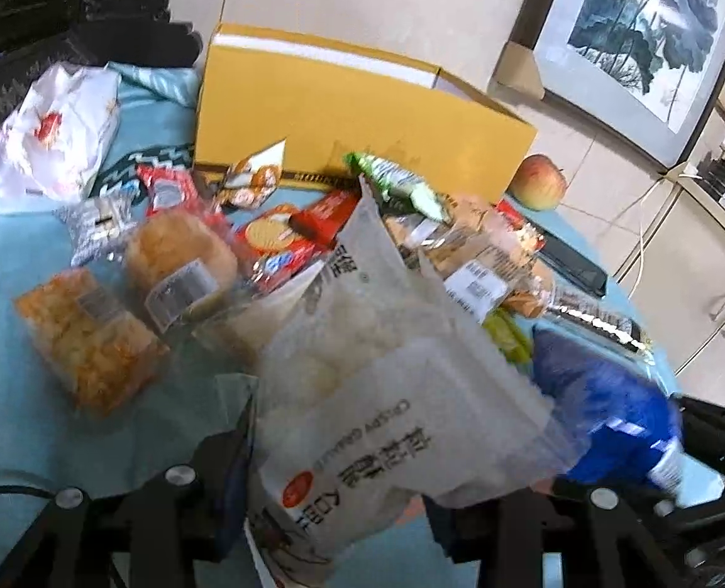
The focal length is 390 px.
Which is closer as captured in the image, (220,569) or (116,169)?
(220,569)

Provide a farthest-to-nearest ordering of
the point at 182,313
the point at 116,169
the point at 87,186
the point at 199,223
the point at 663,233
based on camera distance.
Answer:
the point at 663,233 > the point at 116,169 > the point at 87,186 > the point at 199,223 > the point at 182,313

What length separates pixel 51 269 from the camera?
7.38 inches

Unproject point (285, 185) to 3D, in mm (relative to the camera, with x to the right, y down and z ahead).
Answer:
(-67, -96, 328)

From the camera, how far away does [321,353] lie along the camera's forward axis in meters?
0.08

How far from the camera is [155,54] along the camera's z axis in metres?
0.39

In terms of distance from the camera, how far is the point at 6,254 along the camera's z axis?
0.18 meters

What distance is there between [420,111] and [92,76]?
0.32 m

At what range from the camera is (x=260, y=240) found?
0.780ft

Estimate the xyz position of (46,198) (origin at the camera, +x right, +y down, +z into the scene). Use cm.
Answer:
(-23.1, -7.4, 20.9)

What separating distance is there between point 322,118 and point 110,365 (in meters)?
0.24

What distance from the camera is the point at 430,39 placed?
1.752 feet

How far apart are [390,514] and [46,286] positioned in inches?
7.67

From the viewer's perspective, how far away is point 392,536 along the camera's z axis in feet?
0.49

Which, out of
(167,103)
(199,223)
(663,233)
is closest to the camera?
(199,223)

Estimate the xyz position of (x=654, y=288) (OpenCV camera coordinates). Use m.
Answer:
(0.948, -0.028, 0.992)

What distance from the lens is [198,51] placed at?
412 millimetres

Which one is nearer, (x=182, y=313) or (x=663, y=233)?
(x=182, y=313)

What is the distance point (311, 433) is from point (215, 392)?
0.12 meters

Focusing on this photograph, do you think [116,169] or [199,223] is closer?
[199,223]

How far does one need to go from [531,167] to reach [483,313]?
0.35 m

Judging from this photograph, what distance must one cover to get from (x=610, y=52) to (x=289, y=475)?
87.0 centimetres

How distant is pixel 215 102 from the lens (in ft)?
0.83
